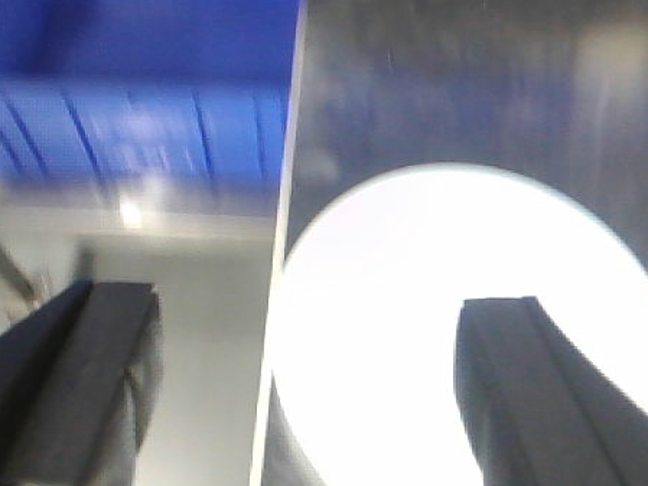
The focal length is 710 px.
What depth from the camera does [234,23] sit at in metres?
0.99

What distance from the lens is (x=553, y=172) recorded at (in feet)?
1.34

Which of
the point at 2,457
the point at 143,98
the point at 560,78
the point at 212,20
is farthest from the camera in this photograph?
the point at 212,20

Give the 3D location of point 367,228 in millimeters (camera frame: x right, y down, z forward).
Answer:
(23, -8, 378)

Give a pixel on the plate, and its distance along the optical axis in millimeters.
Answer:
[432,276], 376 millimeters

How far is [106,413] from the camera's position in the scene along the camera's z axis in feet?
0.29

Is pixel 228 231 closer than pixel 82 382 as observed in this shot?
No

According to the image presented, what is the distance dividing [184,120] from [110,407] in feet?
2.32

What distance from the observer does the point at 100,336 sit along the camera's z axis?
100 mm

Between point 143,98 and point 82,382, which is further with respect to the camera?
point 143,98

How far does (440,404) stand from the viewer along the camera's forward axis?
13.41 inches

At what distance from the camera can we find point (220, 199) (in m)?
0.86

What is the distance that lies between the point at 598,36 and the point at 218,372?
3.022 feet

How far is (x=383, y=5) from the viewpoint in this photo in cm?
46.4

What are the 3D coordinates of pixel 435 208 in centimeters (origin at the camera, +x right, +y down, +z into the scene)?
(5.9, -1.9, 38.5)

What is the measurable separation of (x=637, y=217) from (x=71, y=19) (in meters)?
0.85

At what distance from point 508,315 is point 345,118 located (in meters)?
0.32

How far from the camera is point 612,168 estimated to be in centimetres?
41.0
